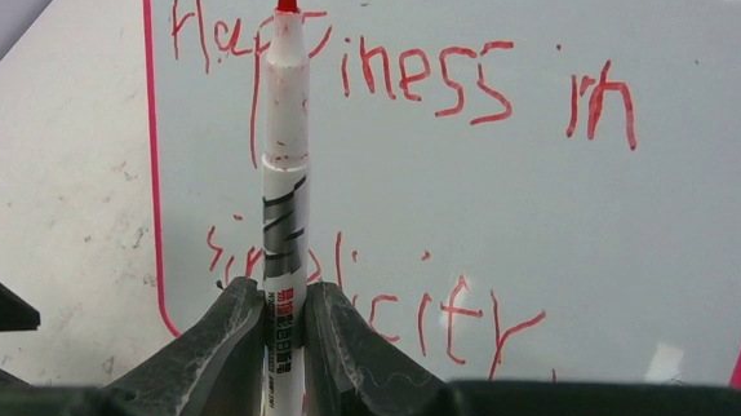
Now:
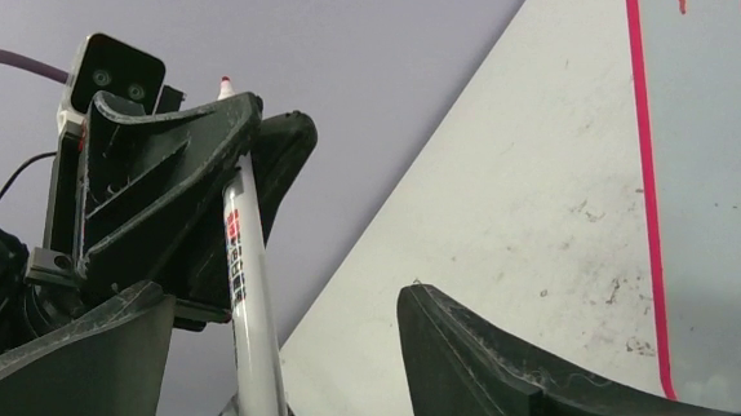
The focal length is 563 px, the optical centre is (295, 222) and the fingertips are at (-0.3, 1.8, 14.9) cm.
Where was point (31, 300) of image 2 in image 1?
out of view
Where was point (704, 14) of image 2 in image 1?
[187, 64]
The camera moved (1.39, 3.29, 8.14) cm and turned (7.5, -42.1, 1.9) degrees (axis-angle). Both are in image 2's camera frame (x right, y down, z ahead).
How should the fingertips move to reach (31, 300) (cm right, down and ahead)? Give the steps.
In image 1: out of view, so can't triangulate
Depth by eye ≈ 25.7 cm
Right of the camera ≈ -12.2 cm
Down from the camera ≈ 3.6 cm
From the fingertips = (right, down, depth) − fingertips = (-12.2, 3.6, 25.7) − (-0.3, 1.8, 14.9) = (-11.9, 1.8, 10.8) cm
If I closed now, would that point be between the fingertips? no
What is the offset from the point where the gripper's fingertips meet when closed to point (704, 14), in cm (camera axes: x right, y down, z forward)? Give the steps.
In image 1: (187, 64)
Lens distortion: small
Without the rotation = (187, 64) rotated by (-7.5, 42.1, -1.9) degrees = (629, 124)
Disparity in y = 124 − 14 = 110 px
Pixels from centre = 124 − 222 = -98 px
Depth = (focal length × move down − pixels from centre × move ahead) / disparity = (563 × 3.29 − (-98) × 8.14) / 110 = (1852.27 − (-797.72)) / 110 = 2649.99 / 110 = 24.1 cm
Right of the camera ≈ 17.8 cm
Down from the camera ≈ -9.0 cm
From the fingertips = (right, down, depth) − fingertips = (17.8, -9.0, 24.1) − (-0.3, 1.8, 14.9) = (18.1, -10.8, 9.2) cm
If I closed now, would that point be between the fingertips? no
